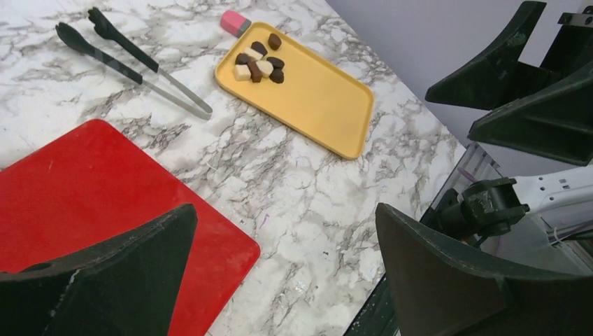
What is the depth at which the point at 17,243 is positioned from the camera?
262mm

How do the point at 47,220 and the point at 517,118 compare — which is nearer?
the point at 517,118

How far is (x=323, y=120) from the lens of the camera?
592mm

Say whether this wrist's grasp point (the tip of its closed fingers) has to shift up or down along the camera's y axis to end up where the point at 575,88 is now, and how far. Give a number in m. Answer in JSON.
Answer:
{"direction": "up", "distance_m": 0.073}

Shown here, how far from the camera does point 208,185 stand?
0.433 meters

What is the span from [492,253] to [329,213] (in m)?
0.387

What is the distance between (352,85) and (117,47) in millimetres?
459

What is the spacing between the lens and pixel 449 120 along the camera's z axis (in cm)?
78.7

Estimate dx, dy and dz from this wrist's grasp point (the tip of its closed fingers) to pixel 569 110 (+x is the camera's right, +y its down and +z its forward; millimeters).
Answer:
(192, -60, 55)

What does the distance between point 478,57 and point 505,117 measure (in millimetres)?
106

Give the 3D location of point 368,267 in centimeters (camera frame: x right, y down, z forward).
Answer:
(11.1, 15.3, 48.4)

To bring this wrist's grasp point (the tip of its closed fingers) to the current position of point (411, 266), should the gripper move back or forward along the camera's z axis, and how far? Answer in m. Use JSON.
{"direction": "back", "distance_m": 0.047}

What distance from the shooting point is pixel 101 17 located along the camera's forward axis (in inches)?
17.51

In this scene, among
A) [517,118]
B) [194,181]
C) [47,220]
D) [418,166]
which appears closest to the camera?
[517,118]

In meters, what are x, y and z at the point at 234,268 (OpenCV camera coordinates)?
(-0.071, 0.106, 0.330)

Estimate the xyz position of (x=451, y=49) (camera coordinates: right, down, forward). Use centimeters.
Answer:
(36.0, -28.9, 71.1)

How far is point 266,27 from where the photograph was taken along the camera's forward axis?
635mm

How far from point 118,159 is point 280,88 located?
333 millimetres

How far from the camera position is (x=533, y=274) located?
0.205ft

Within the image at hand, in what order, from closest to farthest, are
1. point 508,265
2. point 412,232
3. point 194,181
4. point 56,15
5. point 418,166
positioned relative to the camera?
point 508,265 → point 412,232 → point 194,181 → point 56,15 → point 418,166

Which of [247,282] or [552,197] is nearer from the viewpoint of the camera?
[247,282]

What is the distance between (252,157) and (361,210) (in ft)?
0.690

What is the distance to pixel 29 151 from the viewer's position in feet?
1.170

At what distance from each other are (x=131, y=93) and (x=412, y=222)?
464 millimetres

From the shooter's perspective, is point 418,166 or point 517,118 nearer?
point 517,118

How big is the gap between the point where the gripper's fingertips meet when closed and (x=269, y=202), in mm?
316

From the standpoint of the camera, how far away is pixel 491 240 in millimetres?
640
